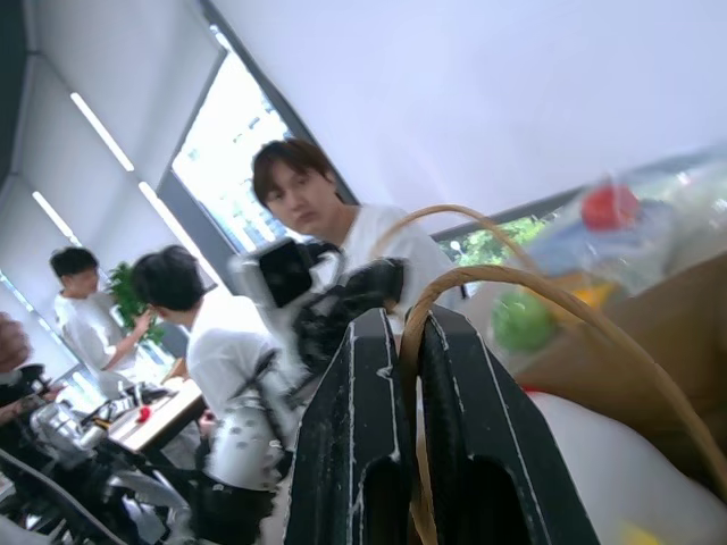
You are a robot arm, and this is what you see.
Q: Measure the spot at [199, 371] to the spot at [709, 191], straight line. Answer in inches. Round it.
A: Roughly 44 inches.
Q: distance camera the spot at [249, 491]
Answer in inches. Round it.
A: Roughly 13 inches.
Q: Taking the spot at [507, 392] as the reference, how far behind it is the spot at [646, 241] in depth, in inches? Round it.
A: Roughly 15 inches.
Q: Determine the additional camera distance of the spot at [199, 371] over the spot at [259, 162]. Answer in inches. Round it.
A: Roughly 9 inches.
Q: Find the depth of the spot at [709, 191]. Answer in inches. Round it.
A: Roughly 18 inches.
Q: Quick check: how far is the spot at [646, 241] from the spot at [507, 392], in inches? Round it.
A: Roughly 18 inches.
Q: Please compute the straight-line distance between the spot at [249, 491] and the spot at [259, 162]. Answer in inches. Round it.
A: Roughly 29 inches.
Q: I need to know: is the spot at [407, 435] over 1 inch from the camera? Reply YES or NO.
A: YES.
